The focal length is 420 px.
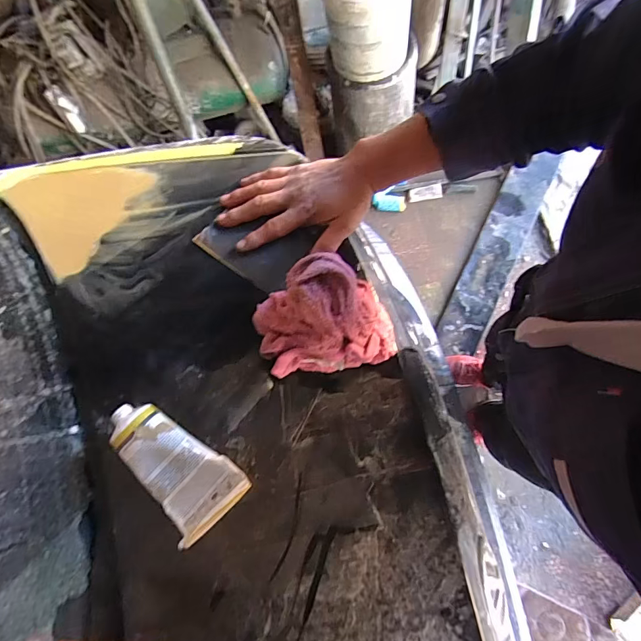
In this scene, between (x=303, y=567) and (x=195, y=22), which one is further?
(x=195, y=22)

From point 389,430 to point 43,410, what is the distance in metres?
0.382

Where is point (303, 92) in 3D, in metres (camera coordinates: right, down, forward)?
(-0.062, -0.816, 1.486)

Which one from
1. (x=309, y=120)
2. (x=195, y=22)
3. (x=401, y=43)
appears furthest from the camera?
(x=309, y=120)

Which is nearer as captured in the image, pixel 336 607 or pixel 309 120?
pixel 336 607

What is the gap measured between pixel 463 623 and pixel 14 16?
2.018 meters

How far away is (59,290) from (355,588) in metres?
0.481

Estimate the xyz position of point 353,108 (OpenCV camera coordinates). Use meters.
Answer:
(0.107, -0.692, 1.358)

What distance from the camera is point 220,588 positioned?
408 mm

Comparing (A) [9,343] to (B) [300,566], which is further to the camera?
(A) [9,343]

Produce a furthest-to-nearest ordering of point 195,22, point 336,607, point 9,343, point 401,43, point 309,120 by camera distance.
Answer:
1. point 309,120
2. point 195,22
3. point 401,43
4. point 9,343
5. point 336,607

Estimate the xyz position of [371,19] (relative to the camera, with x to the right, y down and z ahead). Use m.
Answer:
(0.129, -0.762, 1.052)

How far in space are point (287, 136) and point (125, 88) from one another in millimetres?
611

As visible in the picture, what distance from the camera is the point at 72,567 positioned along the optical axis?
0.415 metres

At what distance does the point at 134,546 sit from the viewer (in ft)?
1.394

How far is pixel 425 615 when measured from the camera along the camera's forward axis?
406mm

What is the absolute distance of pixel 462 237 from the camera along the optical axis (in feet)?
5.205

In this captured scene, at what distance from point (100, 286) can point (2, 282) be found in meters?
0.122

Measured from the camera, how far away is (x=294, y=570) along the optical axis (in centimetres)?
41.3

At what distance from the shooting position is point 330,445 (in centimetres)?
44.9

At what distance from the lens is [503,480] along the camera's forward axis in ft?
4.502

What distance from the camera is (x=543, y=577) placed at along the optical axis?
130.8cm

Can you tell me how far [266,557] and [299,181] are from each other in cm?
42.8
